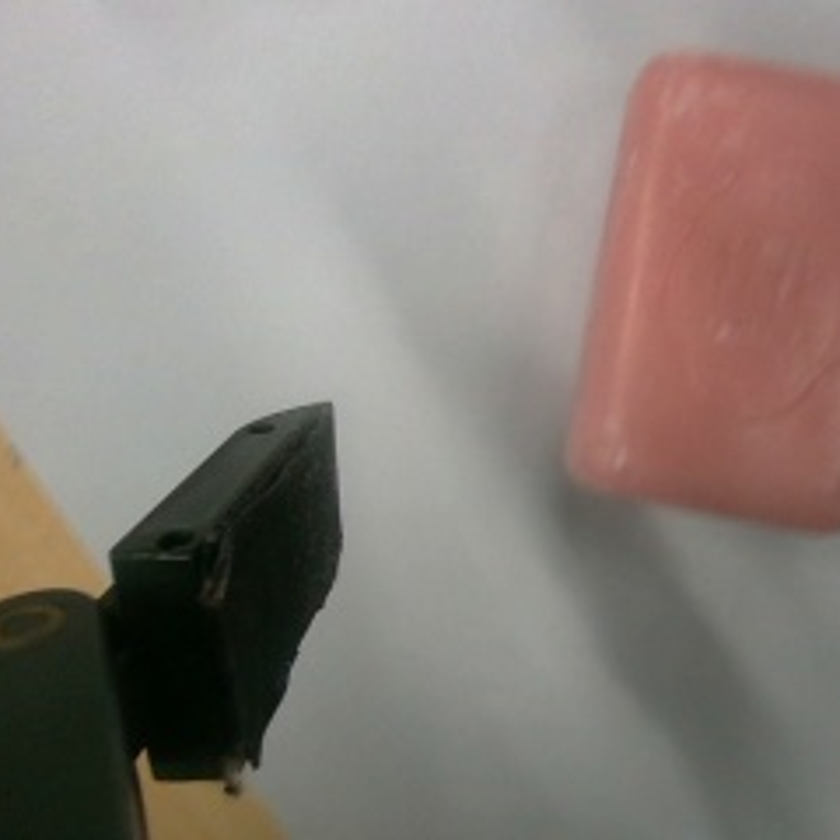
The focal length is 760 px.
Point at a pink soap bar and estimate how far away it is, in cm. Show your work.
Location: (778, 155)
Opposite edges: (711, 510), (795, 70)
Span in the image = √((795 − 711)² + (510 − 70)²) = 448 px
Real span ≈ 7.5 cm
Depth = focal length × real span ÷ span in the image = 760 × 7.5 ÷ 448 = 12.7 cm
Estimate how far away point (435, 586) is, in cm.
16.2
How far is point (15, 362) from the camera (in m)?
0.160
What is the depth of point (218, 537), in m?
0.068
